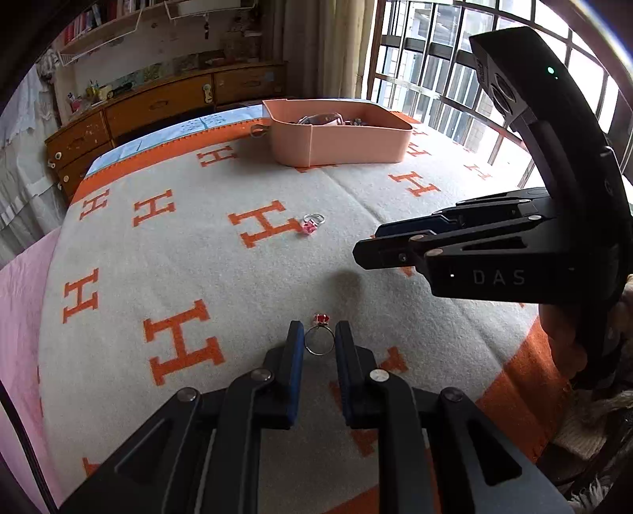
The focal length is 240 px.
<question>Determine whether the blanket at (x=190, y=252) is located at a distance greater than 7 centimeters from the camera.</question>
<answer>yes</answer>
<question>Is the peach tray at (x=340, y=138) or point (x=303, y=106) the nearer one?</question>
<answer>peach tray at (x=340, y=138)</answer>
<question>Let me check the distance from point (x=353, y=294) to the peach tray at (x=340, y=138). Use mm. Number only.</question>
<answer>169</answer>
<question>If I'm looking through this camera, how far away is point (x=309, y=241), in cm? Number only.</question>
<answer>17.3</answer>
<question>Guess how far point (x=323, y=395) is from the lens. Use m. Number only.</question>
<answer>0.111</answer>
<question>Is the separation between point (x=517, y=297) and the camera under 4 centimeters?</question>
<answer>no</answer>
